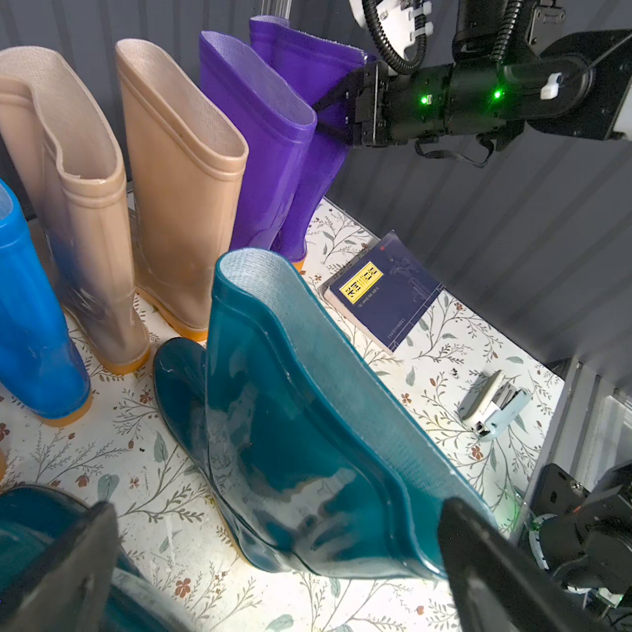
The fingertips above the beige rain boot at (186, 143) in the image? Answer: No.
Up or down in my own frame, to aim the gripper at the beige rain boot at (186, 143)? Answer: Up.
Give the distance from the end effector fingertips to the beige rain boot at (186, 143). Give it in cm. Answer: 24.5 centimetres.
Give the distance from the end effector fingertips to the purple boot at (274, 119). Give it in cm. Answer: 27.9 centimetres.
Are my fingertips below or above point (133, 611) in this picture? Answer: Above.
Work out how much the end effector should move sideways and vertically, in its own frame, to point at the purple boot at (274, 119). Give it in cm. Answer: 0.1 centimetres left / 9.1 centimetres up.
